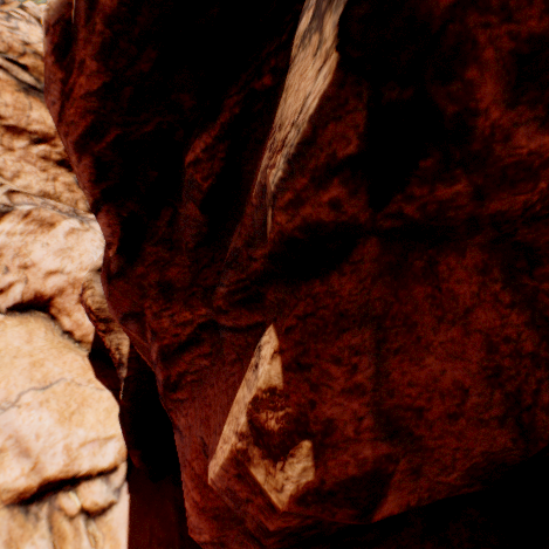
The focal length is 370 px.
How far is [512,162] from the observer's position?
233 centimetres

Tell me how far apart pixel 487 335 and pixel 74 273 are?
14065 mm

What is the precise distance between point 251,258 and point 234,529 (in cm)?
339

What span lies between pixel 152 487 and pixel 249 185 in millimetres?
8548

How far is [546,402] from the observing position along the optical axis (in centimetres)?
318

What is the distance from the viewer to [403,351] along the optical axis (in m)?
2.93

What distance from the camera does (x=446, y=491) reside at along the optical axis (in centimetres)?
326

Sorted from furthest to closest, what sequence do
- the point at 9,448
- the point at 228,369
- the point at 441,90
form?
1. the point at 9,448
2. the point at 228,369
3. the point at 441,90

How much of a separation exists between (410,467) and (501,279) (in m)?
1.72

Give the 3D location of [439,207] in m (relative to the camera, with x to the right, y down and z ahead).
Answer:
(1.17, -0.48, 2.66)

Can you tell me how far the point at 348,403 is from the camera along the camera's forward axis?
2.94m

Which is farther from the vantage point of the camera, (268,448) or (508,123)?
(268,448)

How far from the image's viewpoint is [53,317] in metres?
13.2

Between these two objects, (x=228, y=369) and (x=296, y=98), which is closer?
(x=296, y=98)

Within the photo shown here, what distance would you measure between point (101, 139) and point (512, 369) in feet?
17.7

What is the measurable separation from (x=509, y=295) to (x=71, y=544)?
10.4m

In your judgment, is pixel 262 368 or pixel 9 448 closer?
pixel 262 368

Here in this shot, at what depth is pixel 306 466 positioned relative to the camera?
301 cm

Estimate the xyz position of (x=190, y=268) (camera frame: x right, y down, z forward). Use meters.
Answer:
(-1.27, -0.10, 5.65)

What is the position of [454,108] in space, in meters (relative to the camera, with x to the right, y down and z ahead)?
(1.06, -0.99, 2.18)

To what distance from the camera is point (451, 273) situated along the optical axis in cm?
294

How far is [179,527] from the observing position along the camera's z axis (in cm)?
835

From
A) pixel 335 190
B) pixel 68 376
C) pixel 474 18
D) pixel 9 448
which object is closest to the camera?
pixel 474 18
